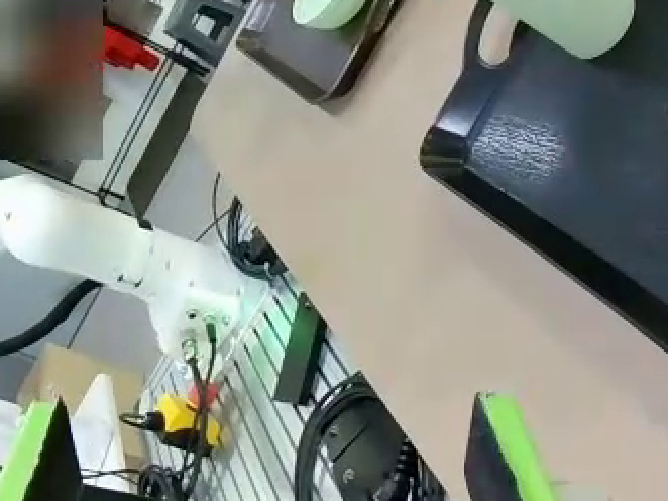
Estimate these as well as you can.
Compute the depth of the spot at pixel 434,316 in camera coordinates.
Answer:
Its depth is about 0.545 m.
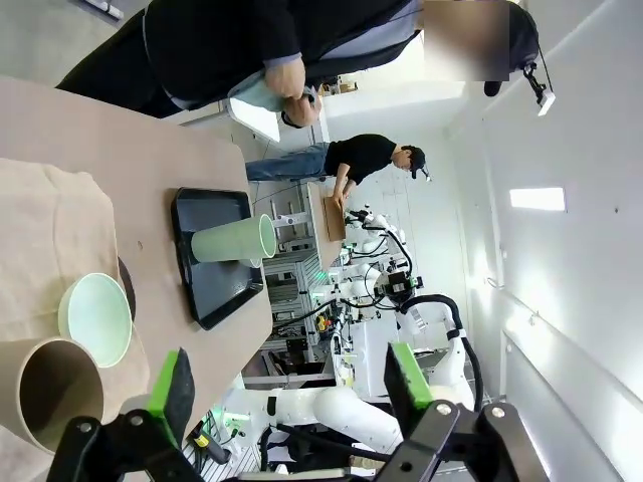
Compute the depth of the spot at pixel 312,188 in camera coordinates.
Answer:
Its depth is about 2.384 m.
